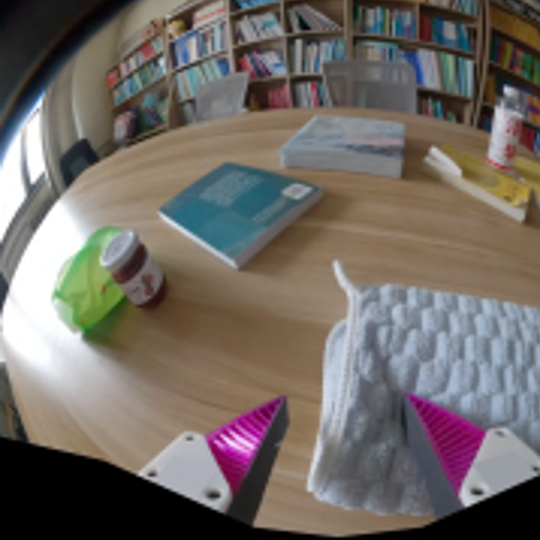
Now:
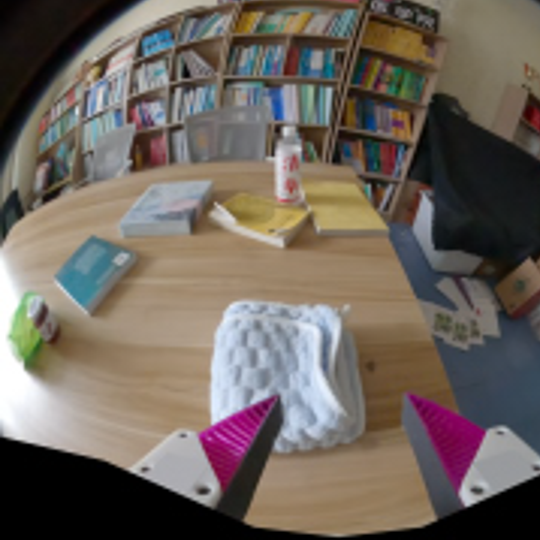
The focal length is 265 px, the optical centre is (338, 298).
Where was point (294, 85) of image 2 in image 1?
[432, 52]
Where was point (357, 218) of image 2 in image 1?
out of view
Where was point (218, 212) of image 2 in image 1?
[435, 160]
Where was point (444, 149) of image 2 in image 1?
out of view
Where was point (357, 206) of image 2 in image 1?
out of view
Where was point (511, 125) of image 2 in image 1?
out of view
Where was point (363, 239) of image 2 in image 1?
out of view
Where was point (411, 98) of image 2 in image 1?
out of view
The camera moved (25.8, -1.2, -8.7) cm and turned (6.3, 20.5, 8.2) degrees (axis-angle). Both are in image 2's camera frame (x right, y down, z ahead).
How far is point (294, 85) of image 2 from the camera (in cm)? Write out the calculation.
Match in image 1: (432, 52)
Lens distortion: too large to triangulate
Depth ≈ 127.4 cm
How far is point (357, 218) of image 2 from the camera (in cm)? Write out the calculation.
Match in image 1: out of view, so can't triangulate
Depth ≈ 63.8 cm
